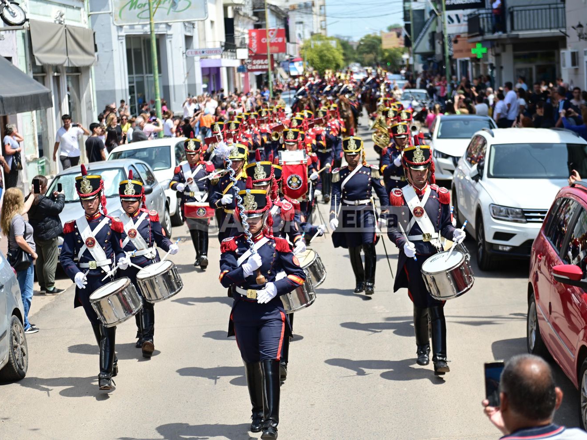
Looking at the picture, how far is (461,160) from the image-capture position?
1515 centimetres

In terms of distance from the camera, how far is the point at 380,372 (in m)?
8.23

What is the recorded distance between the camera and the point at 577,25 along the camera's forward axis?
29.2 meters

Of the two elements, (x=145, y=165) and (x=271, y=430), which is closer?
(x=271, y=430)

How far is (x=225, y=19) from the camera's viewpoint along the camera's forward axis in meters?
64.7

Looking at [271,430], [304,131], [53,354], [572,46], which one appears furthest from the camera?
[572,46]

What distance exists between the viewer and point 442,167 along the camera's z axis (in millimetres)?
20021

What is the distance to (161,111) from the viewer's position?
2836 centimetres

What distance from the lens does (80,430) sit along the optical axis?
7170mm

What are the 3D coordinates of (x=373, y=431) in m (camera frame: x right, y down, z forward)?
(0.62, 1.62, 6.74)

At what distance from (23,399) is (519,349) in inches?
188

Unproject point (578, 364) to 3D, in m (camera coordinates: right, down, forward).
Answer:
(2.06, 1.05, 6.33)

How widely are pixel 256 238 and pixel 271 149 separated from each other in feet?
42.8

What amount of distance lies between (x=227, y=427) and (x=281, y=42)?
63.3 metres

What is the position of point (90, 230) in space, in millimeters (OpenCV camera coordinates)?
(-1897, 97, 8242)

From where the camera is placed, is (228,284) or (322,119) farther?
(322,119)

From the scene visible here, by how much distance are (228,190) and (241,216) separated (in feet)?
15.8

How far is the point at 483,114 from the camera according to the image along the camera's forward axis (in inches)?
1048

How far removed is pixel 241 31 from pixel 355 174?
2466 inches

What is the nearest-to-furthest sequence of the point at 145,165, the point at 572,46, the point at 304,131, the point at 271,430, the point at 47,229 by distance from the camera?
the point at 271,430 → the point at 47,229 → the point at 145,165 → the point at 304,131 → the point at 572,46

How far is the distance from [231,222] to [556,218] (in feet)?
15.5

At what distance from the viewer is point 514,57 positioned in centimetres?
4326

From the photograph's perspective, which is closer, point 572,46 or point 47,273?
point 47,273
